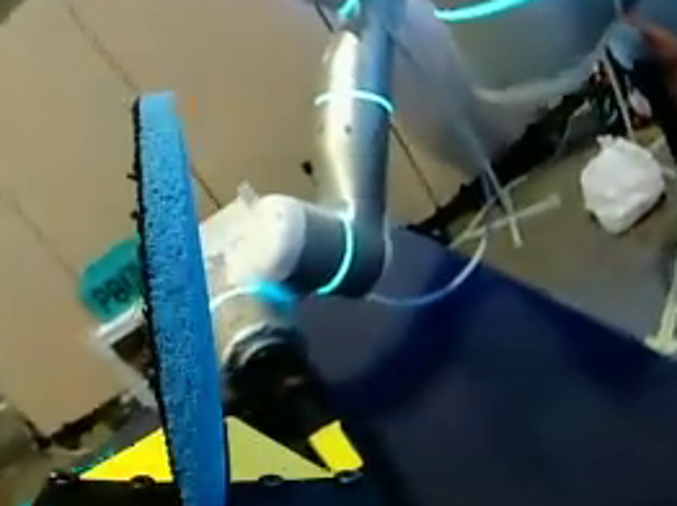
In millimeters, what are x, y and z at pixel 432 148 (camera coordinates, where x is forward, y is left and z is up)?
(2396, -432, 455)

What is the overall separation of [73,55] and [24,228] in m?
0.829

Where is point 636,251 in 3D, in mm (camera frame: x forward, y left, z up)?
(1732, -1068, -15)

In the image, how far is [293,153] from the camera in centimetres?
225.9

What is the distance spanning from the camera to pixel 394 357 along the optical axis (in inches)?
33.38

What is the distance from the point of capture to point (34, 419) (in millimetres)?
2578

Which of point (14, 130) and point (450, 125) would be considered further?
point (450, 125)

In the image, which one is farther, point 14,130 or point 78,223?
point 78,223

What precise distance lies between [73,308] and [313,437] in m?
2.330

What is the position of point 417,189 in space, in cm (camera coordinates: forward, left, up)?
(245.6, -36.2, 27.9)

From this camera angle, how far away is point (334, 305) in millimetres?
1061

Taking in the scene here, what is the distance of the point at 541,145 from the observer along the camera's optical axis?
257.3 cm

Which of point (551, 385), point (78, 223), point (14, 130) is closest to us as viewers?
point (551, 385)

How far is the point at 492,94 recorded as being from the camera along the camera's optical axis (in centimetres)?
39.7

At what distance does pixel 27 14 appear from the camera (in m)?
1.801

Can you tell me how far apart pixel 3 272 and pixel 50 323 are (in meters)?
0.347

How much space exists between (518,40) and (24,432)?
3.702m

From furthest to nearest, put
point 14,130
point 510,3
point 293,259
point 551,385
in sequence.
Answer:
1. point 14,130
2. point 551,385
3. point 293,259
4. point 510,3

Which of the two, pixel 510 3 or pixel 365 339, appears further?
pixel 365 339

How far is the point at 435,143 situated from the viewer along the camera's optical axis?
7.834 feet

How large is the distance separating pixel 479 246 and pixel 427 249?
1.318 m

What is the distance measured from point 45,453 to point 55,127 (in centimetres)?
194.0

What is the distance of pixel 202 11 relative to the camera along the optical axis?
76.79 inches
